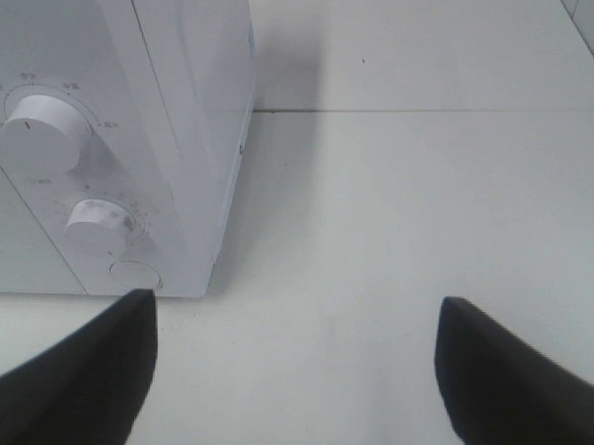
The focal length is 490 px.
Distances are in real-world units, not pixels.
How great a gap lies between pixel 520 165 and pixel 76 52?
39.1 centimetres

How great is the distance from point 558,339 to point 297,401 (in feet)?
0.609

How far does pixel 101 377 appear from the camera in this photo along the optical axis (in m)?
0.088

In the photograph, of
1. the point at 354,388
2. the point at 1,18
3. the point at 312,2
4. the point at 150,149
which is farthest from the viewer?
the point at 312,2

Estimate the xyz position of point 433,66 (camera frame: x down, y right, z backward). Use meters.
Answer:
(-0.183, 0.160, -0.569)

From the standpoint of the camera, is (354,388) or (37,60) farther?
(354,388)

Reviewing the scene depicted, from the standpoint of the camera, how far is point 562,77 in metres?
0.541

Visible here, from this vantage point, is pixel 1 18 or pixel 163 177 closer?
pixel 1 18

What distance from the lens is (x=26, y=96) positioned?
23.9 centimetres

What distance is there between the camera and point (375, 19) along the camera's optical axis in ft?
2.119

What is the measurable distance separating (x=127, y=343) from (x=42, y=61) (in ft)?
0.586

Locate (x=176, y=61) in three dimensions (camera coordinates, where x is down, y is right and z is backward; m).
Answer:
(-0.098, -0.073, -0.293)

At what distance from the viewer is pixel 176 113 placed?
0.973 feet

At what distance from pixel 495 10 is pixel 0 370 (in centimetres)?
67.3

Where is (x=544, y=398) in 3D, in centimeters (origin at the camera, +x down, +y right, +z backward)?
(2.8, 3.9, -7.9)

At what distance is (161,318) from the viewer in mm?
379

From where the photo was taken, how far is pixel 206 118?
362 mm

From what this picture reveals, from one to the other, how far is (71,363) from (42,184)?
23.7 centimetres

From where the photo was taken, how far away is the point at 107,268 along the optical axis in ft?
1.144

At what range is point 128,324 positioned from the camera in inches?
3.90

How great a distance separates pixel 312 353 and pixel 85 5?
25.5 cm

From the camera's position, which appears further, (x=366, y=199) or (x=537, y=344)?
(x=366, y=199)

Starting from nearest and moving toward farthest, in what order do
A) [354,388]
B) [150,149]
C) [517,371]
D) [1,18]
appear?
[517,371]
[1,18]
[150,149]
[354,388]
